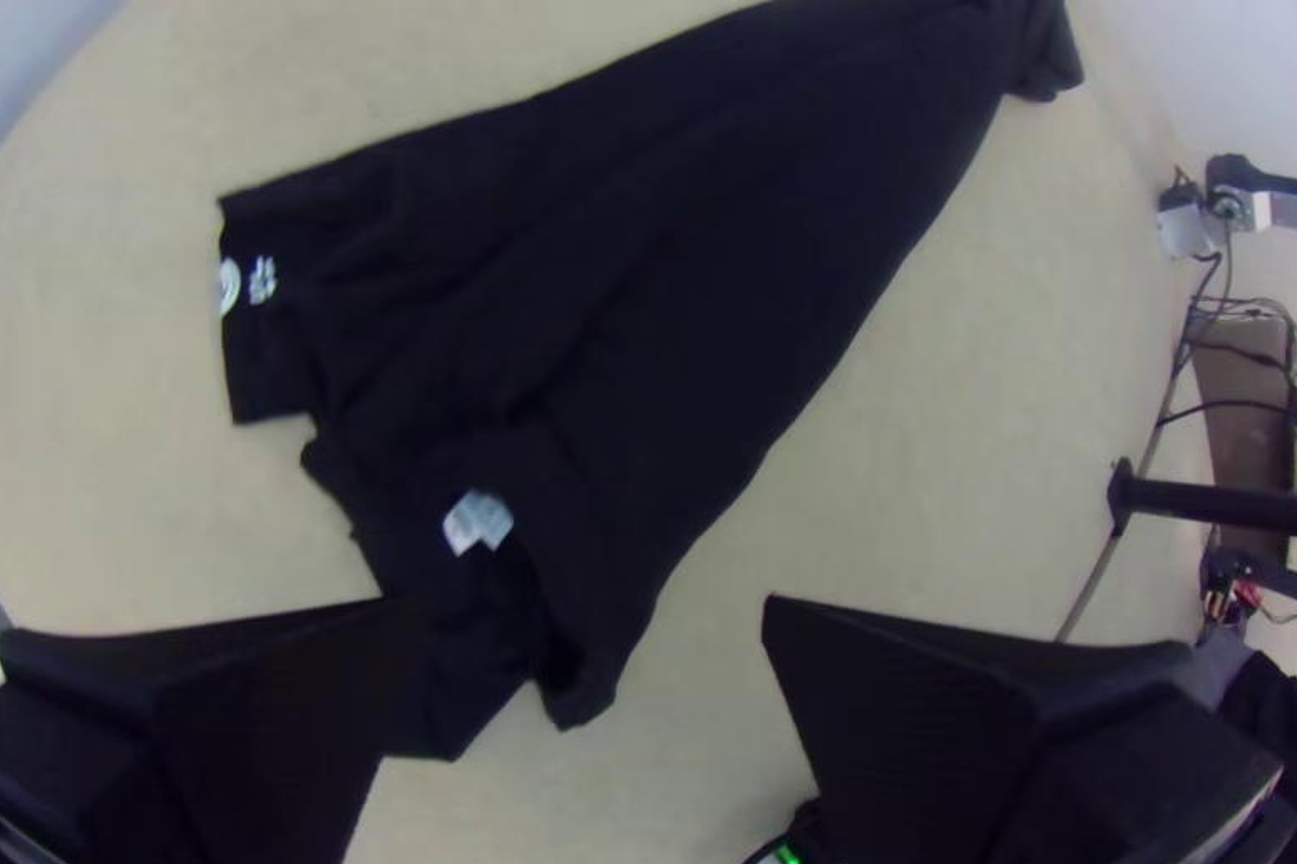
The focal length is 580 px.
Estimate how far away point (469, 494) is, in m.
0.226
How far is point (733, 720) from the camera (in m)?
0.268
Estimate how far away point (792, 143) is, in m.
0.243
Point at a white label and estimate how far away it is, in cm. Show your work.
Location: (476, 521)
Opposite edges: (454, 503), (498, 546)
Size in the image = sqrt((498 - 454)^2 + (546 - 503)^2) = 62 px
Actual size: about 2.5 cm
Distance = focal length * actual size / size in the image = 580 * 2.5 / 62 = 23.4 cm
